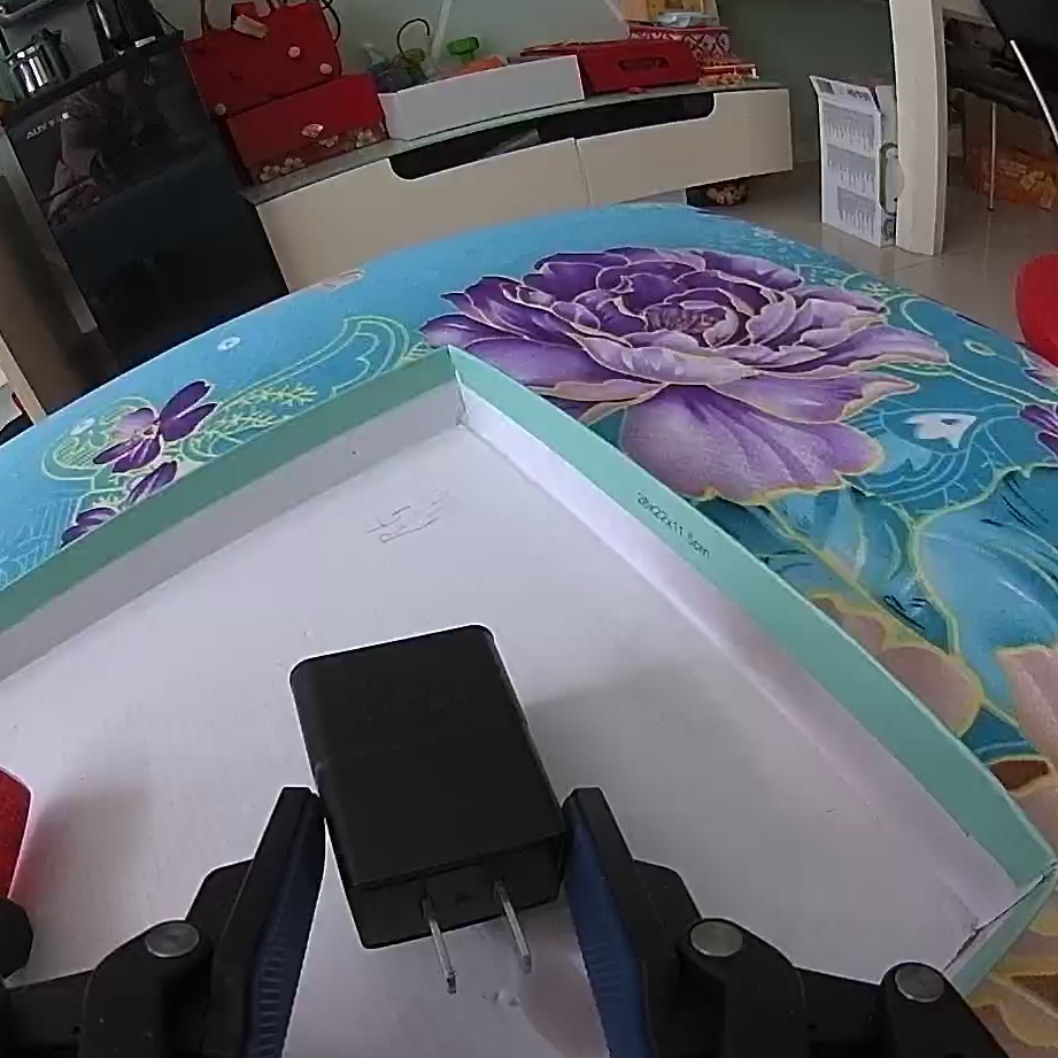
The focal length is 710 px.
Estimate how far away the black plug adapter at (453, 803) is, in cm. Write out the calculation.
Physical size ≈ 3.8 cm
Opposite edges: (331, 836), (546, 779)
Apparent size = sqrt((546 - 331)^2 + (836 - 779)^2) = 222 px
Depth = focal length * physical size / apparent size = 710 * 3.8 / 222 = 12.2 cm
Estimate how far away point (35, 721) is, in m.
0.21
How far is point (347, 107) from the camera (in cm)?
112.3
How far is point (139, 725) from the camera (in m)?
0.19
